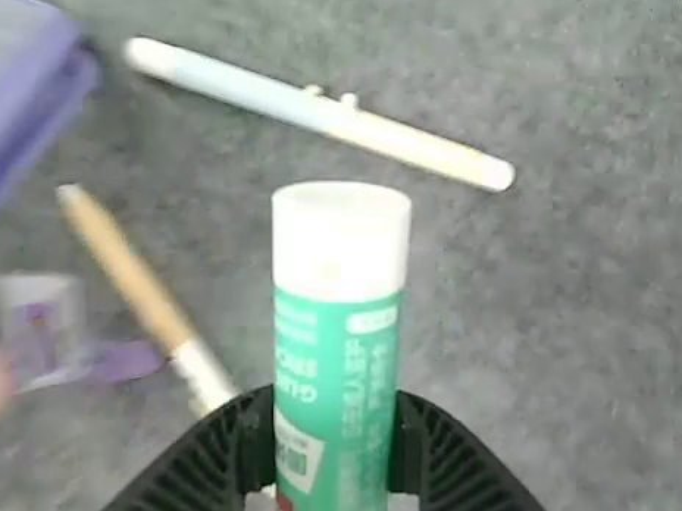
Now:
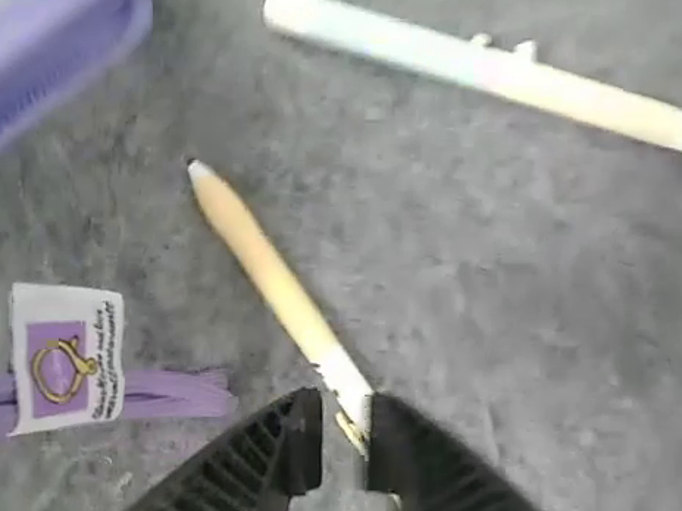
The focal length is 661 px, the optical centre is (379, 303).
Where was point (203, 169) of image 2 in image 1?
[72, 192]
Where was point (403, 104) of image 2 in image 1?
[251, 140]
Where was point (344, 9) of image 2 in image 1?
[198, 59]
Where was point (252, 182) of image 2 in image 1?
[119, 202]
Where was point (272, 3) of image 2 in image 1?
[132, 49]
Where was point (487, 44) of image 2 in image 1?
[318, 93]
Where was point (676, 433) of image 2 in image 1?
[474, 415]
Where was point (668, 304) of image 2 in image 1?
[468, 310]
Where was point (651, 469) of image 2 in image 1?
hidden
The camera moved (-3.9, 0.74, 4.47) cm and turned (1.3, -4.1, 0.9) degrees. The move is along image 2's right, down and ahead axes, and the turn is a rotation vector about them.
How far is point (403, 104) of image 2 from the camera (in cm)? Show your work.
Same point in image 1: (251, 140)
Lens distortion: small
Without the rotation = (251, 140) rotated by (-1.3, 4.1, -0.9) degrees = (298, 159)
Disparity in x = 298 − 403 = -105 px
Pixels from centre = 298 − 379 = -81 px
Depth = (focal length × move right − pixels from centre × move ahead) / disparity = (661 × (-3.9) − (-81) × 4.47) / (-105) = (-2577.9 − (-362.07)) / (-105) = -2215.83 / (-105) = 21.1 cm
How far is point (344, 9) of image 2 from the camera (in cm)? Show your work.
Same point in image 1: (198, 59)
Lens distortion: small
Without the rotation = (198, 59) rotated by (-1.3, 4.1, -0.9) degrees = (246, 82)
Disparity in x = 246 − 344 = -98 px
Pixels from centre = 246 − 379 = -133 px
Depth = (focal length × move right − pixels from centre × move ahead) / disparity = (661 × (-3.9) − (-133) × 4.47) / (-98) = (-2577.9 − (-594.51)) / (-98) = -1983.39 / (-98) = 20.2 cm
